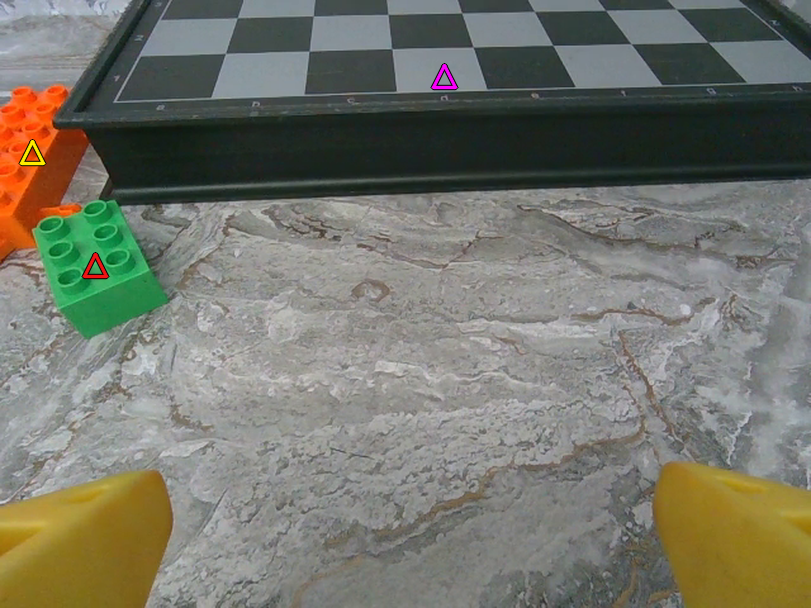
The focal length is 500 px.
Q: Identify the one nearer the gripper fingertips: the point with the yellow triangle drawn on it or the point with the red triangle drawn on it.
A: The point with the red triangle drawn on it.
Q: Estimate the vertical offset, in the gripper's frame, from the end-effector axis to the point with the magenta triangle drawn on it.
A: 70 mm up.
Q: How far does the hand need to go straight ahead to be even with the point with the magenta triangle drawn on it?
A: Approx. 176 mm.
